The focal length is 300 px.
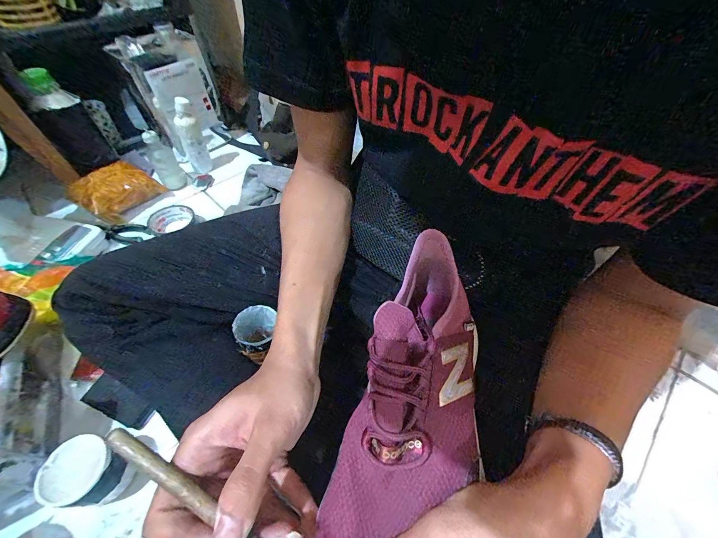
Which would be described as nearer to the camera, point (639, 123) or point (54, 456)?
point (639, 123)

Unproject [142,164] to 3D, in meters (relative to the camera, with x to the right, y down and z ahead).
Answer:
(-0.536, -0.260, 0.746)

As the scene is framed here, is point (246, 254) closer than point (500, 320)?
No

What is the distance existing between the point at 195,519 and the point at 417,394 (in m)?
0.14

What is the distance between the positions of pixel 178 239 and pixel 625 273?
0.48m

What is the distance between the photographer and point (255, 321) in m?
0.38

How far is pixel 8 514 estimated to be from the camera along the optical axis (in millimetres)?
342

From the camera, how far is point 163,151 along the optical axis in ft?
2.15

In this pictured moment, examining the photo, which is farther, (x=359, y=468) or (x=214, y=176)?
(x=214, y=176)

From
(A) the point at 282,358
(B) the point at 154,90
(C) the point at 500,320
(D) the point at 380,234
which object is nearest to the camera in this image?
(A) the point at 282,358

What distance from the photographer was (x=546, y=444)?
0.643 ft

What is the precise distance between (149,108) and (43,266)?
1.388ft

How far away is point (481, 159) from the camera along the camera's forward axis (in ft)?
0.71

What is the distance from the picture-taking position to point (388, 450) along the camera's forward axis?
0.628ft

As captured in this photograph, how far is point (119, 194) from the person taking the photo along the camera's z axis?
1.980ft

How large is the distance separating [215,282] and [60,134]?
577 mm

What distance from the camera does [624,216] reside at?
0.20m

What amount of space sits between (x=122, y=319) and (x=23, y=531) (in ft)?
0.87

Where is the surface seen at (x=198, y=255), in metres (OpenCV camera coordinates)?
(-0.195, -0.016, 0.366)

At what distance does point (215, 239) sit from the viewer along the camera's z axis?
38.7 centimetres

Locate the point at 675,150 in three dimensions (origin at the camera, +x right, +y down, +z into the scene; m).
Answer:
(0.243, -0.091, 0.232)

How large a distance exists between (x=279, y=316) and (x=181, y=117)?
0.62 m

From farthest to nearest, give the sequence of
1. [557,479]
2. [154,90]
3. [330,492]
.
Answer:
1. [154,90]
2. [330,492]
3. [557,479]
